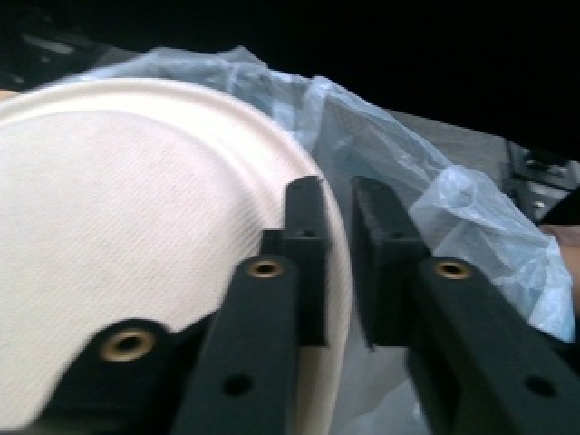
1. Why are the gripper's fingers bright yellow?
They aren't yellow; the gripper's fingers are black.
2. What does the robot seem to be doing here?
Gripping a plate by its rim
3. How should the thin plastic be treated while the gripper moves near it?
Gently, avoiding snags or tears
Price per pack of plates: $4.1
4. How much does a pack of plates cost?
A pack of plates costs $4.1.
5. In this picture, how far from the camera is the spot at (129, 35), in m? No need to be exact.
Depth: 1.4 m.
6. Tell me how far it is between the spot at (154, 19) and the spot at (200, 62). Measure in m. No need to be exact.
Estimated: 1.3 m.
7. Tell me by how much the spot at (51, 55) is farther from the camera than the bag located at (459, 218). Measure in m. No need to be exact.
Roughly 1.4 m farther from the camera.
